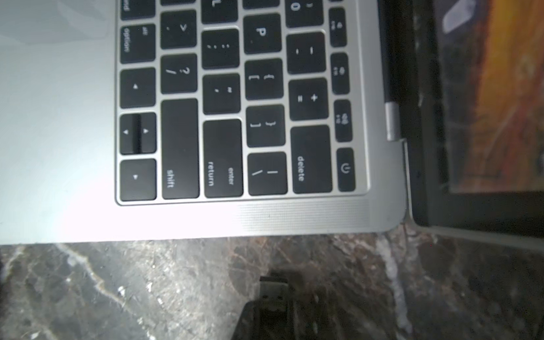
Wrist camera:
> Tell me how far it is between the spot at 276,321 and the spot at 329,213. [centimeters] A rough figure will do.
5 centimeters.
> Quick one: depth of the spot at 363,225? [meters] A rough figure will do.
0.09 meters.
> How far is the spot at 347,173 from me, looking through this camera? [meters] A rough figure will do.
0.09 meters.
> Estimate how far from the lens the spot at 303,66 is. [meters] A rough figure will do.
0.10 meters.
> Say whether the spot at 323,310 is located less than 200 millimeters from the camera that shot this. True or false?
True.
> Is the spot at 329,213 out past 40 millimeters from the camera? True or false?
True.
